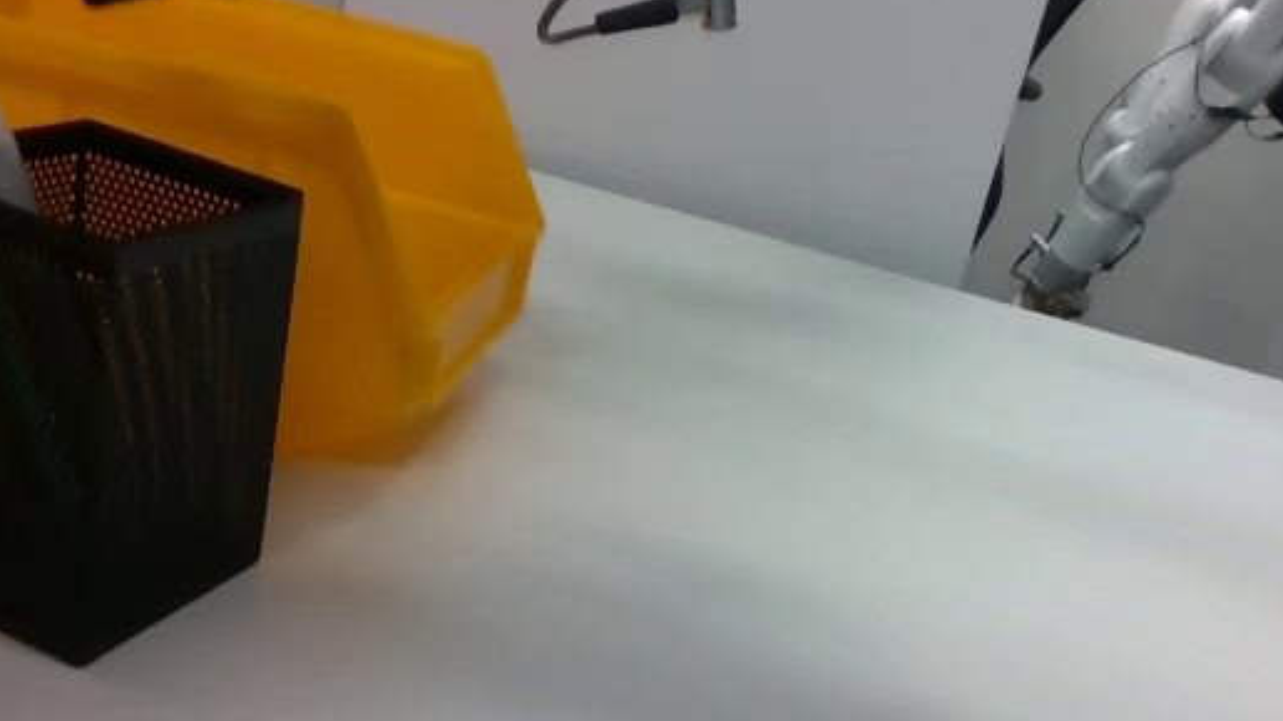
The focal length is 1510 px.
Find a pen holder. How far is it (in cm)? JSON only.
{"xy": [83, 356], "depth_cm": 34.4}
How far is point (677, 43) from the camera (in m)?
0.890
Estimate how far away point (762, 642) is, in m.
0.452
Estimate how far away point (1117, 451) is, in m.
0.662
